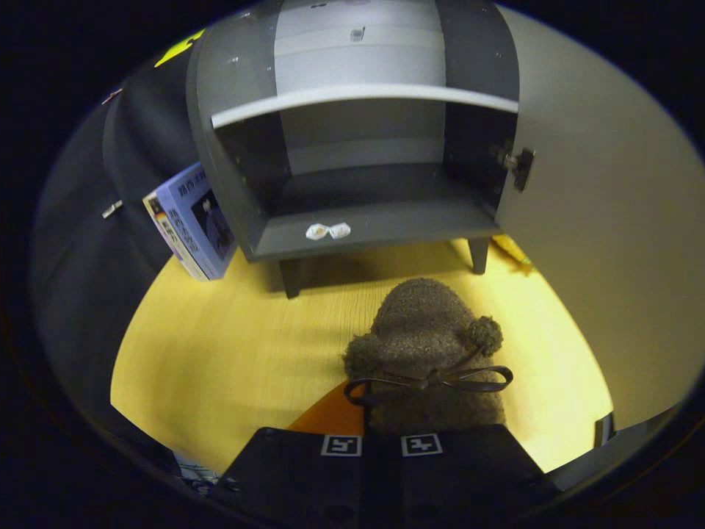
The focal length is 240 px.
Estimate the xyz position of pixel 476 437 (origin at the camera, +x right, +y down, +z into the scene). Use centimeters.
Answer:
(4.1, 7.0, 5.5)

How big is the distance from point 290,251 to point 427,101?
452 mm

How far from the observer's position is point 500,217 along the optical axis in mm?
275

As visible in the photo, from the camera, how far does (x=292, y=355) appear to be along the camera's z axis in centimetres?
30.2

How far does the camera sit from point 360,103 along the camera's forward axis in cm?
38.7

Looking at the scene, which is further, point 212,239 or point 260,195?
point 212,239

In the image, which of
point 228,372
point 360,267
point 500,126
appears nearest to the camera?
point 500,126

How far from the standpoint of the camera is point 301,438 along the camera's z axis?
0.206ft

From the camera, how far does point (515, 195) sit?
0.231m

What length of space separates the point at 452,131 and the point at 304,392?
57.6cm

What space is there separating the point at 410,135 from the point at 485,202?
25.5 cm

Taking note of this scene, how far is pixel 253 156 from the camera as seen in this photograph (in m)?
0.293

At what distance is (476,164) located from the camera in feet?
1.090

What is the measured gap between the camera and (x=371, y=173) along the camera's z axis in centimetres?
46.1

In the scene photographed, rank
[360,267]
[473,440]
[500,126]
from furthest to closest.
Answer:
[360,267], [500,126], [473,440]

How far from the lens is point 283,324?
34.3 centimetres

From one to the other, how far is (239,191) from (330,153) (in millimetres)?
293

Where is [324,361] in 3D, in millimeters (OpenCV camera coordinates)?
(-39, 144, 292)

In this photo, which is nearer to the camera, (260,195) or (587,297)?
(587,297)

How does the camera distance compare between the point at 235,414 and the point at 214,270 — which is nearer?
the point at 235,414

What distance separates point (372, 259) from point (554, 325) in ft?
1.135

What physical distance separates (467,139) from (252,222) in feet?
1.262

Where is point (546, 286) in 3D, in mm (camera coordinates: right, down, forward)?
(349, 43, 331)
